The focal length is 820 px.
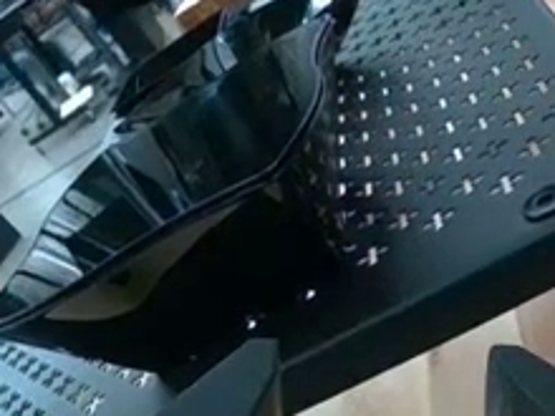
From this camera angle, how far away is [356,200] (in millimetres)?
210

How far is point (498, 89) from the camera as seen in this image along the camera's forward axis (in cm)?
21.1

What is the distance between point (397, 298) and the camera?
6.50 inches

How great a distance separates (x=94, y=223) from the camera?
23.6cm

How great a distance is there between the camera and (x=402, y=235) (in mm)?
183

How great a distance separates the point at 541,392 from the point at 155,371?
13.0 centimetres

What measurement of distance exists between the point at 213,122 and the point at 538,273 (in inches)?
4.44

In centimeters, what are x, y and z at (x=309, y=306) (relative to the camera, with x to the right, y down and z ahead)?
(0.7, 2.2, 18.4)

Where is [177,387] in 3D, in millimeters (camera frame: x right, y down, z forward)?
(-23, 42, 193)

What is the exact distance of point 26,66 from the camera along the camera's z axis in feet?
17.40

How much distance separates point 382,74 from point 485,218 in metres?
0.12

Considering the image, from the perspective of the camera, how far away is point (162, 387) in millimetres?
197

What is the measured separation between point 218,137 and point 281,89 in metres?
0.02

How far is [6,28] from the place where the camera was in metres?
5.14

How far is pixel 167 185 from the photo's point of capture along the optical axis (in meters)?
0.24

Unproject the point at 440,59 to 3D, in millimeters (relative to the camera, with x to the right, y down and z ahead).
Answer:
(51, -46, 252)
